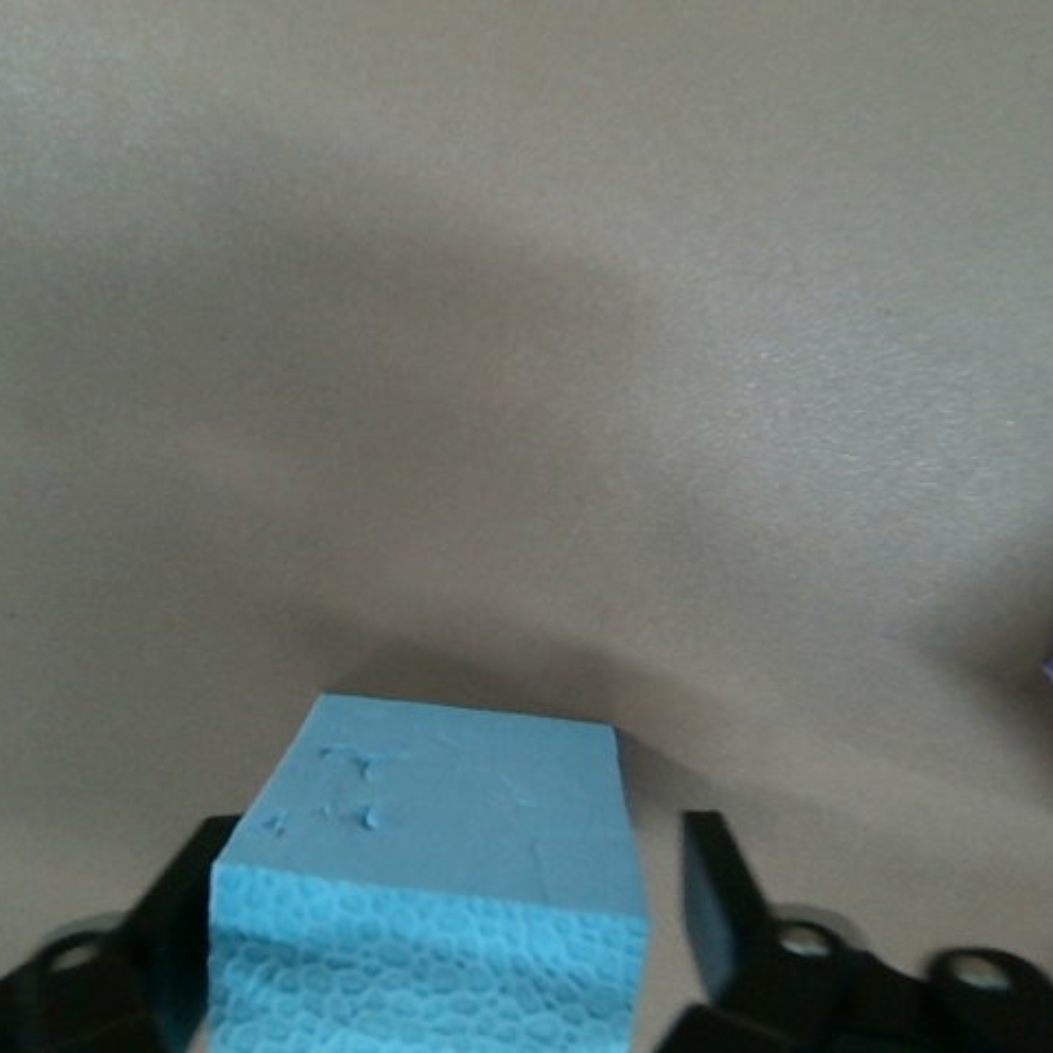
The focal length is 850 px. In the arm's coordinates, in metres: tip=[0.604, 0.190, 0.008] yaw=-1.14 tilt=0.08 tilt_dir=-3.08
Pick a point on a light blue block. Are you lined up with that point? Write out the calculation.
Light blue block: pixel (442, 878)
Where the gripper would land: (465, 838)
Error right in the image: about 0.001 m
Error up in the image: about 0.022 m, after correcting for the viewing angle (in raw pixels, the point is below the landing spot)
Image right, in the arm's axes = (cos(yaw), sin(yaw)) = (cos(-1.14), sin(-1.14)) = (0.418, -0.909)
Image up, in the arm's axes = (-sin(yaw), cos(yaw)) = (0.909, 0.418)
Move = error right * image right + error up * image up = 0.001 * (0.418, -0.909) + 0.022 * (0.909, 0.418) = (0.020, 0.008) m
New position = tip + move = (0.604, 0.190) + (0.020, 0.008) = (0.624, 0.198) m
Distance to move = sqrt(0.020^2 + 0.008^2) = 0.022 m
Lined up (within 0.02 m)? 0.022 >= 0.02, so no
